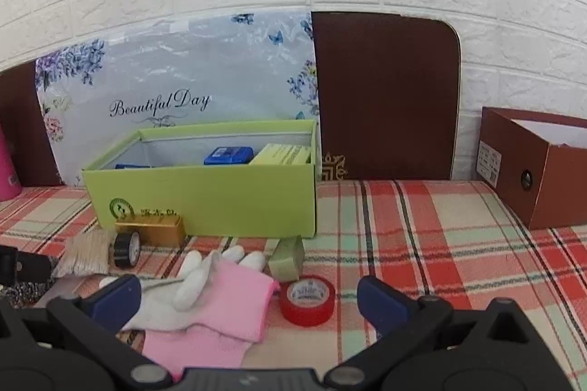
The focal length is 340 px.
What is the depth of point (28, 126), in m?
0.556
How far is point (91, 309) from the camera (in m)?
0.090
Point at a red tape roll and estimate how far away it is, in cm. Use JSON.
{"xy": [308, 298], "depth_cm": 26.6}
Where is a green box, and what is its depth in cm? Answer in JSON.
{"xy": [222, 200], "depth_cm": 35.6}
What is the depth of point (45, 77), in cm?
50.1
